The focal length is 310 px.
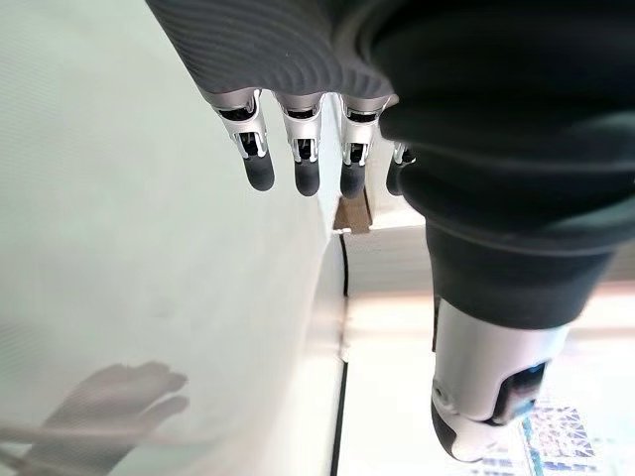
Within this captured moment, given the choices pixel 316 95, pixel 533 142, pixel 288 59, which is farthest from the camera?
pixel 316 95

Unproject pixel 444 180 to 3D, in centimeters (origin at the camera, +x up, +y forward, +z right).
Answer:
(1.3, 5.6, 2.2)

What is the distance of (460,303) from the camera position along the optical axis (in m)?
0.060

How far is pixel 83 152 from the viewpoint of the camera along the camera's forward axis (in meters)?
0.213

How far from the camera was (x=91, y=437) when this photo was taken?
27.2cm

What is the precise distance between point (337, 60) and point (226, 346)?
0.344 metres

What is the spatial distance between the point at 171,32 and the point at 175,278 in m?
0.252

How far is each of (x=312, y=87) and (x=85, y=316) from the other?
247 mm

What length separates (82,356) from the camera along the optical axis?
236 millimetres

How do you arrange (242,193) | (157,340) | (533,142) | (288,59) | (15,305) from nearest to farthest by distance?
(533,142)
(288,59)
(15,305)
(157,340)
(242,193)

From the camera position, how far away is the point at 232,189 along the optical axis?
1.208 ft

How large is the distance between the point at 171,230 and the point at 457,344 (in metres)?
0.279

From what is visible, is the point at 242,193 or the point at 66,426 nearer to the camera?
the point at 66,426

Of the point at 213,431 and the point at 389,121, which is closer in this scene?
the point at 389,121

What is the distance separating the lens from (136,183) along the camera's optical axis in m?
0.250

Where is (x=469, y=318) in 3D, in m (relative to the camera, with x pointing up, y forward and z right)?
(-0.012, 0.060, 0.028)

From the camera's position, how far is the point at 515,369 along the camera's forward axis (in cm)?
6.1

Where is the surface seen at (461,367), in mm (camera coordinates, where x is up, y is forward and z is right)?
(-24, 66, 29)

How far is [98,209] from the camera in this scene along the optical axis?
224 mm

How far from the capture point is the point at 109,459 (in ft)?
0.966

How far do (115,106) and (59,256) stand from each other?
0.119m

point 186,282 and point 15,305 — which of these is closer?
point 15,305

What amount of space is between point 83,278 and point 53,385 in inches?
3.52
